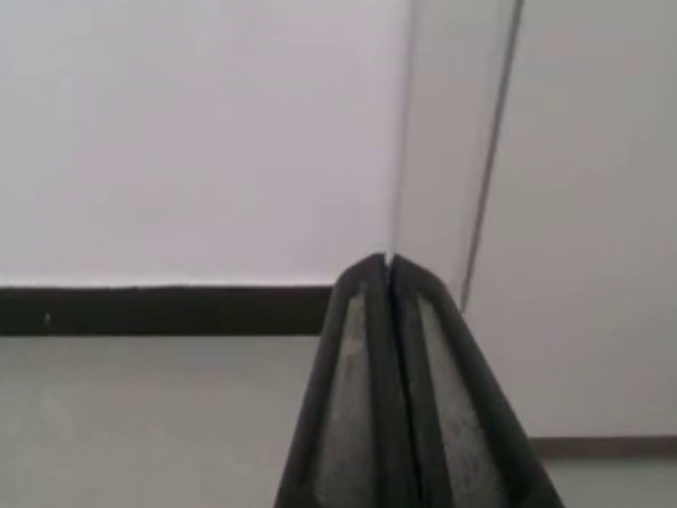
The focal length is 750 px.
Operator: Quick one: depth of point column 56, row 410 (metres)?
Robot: 0.629
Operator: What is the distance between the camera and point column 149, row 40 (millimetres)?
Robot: 544
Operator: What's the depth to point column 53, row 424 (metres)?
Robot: 0.618
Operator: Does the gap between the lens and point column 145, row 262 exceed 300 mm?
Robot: Yes.
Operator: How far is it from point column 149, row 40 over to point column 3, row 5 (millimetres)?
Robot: 102
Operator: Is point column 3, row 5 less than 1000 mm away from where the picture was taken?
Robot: Yes.
